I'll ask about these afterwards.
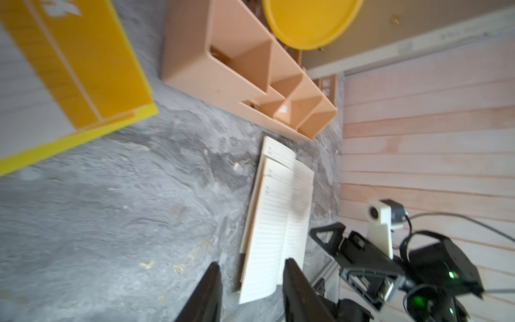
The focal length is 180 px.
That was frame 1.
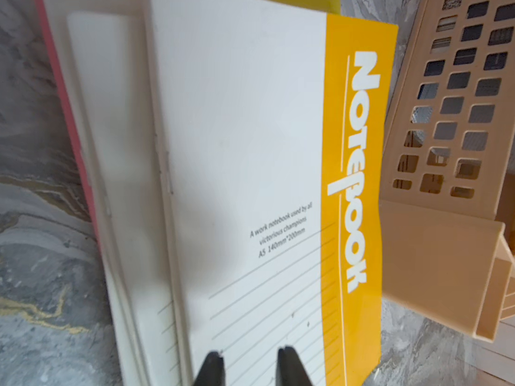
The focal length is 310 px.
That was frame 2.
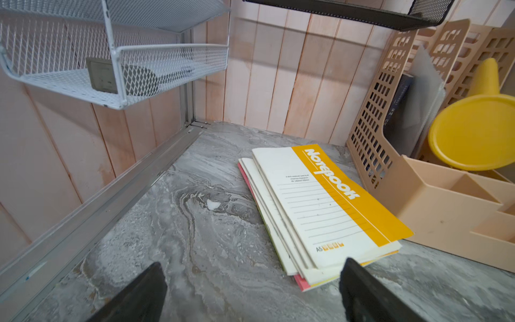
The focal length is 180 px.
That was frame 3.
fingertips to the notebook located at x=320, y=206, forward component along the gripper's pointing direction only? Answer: approx. 124 millimetres
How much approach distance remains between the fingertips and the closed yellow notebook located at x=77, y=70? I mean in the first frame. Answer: approx. 81 millimetres
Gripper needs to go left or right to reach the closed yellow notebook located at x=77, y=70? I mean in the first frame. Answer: left
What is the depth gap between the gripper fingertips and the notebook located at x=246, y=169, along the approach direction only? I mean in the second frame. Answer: approx. 42 millimetres
